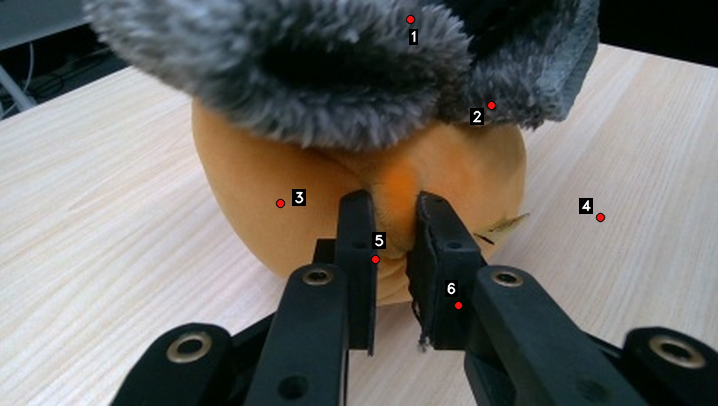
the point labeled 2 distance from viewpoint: 4.0 inches.
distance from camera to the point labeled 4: 8.3 inches.
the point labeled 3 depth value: 4.3 inches.
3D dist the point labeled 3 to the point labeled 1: 2.4 inches.
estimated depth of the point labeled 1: 2.9 inches.
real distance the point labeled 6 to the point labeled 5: 0.8 inches.
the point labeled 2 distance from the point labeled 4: 6.0 inches.
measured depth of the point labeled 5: 3.0 inches.
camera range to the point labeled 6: 3.0 inches.
